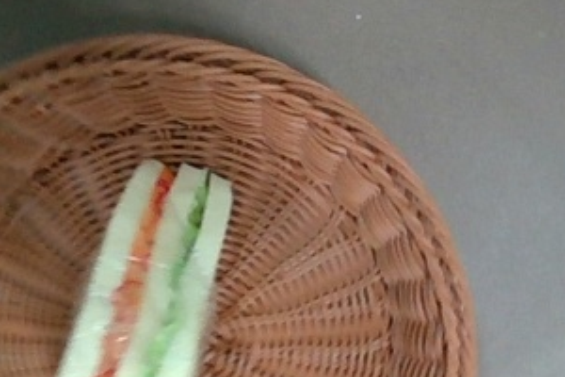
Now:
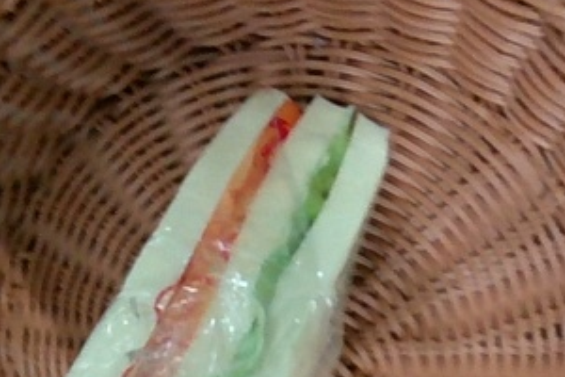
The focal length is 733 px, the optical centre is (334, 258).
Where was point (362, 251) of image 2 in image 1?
[220, 260]
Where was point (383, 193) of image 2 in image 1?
[230, 222]
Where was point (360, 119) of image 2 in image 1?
[212, 176]
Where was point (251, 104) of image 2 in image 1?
[141, 171]
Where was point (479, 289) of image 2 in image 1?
[295, 278]
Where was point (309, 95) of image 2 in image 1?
[177, 162]
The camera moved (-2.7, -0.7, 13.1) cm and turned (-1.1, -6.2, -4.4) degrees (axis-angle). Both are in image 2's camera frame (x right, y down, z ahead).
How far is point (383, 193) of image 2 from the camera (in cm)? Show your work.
In image 1: (230, 222)
Lens distortion: small
With the camera's turn undone = (230, 222) rotated by (1.1, 6.2, 4.4) degrees = (313, 203)
Parallax in x = 313 − 383 = -70 px
Pixels from centre = 313 − 334 = -21 px
Depth = (focal length × move right − pixels from centre × move ahead) ÷ parallax = (733 × (-2.7) − (-21) × 13.1) ÷ (-70) = (-1979.1 − (-275.1)) ÷ (-70) = -1704 ÷ (-70) = 24.3 cm
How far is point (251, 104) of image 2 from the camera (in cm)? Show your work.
In image 1: (141, 171)
Lens distortion: small
With the camera's turn undone = (141, 171) rotated by (1.1, 6.2, 4.4) degrees = (231, 147)
Parallax in y = 147 − 104 = 43 px
Pixels from centre = 147 − 258 = -111 px
Depth = (focal length × move down − pixels from centre × move ahead) ÷ parallax = (733 × (-0.7) − (-111) × 13.1) ÷ 43 = (-513.1 − (-1454.1)) ÷ 43 = 941 ÷ 43 = 21.9 cm
